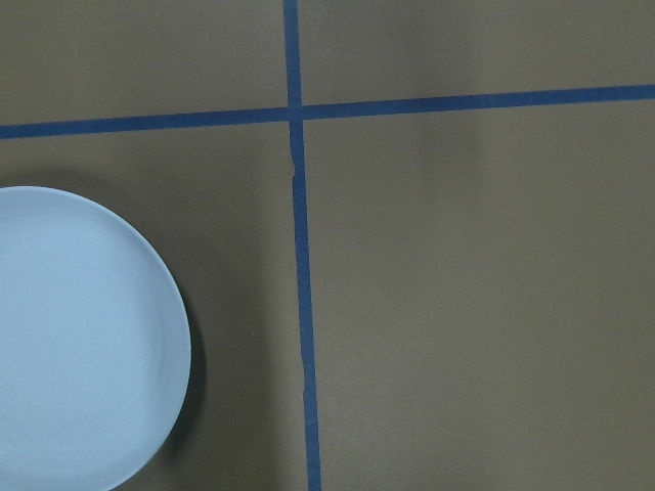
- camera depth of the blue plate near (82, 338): 35.7 centimetres
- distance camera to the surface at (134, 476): 36.5 centimetres
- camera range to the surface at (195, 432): 36.2 centimetres
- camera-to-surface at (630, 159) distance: 33.5 centimetres
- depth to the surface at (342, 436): 35.6 centimetres
